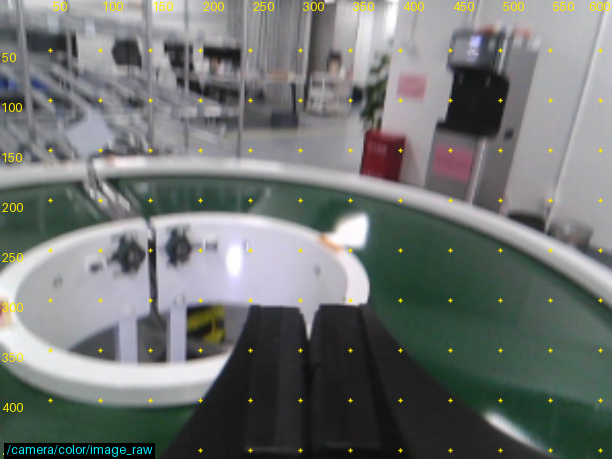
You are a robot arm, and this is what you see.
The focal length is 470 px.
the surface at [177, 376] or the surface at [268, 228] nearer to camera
surface at [177, 376]
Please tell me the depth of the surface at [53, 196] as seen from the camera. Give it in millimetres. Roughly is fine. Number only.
1255
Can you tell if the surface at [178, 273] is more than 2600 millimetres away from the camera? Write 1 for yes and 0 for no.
0
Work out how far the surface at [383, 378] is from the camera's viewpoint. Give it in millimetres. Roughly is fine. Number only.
89
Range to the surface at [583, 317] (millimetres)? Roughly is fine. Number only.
892
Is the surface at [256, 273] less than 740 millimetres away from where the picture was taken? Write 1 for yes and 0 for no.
0
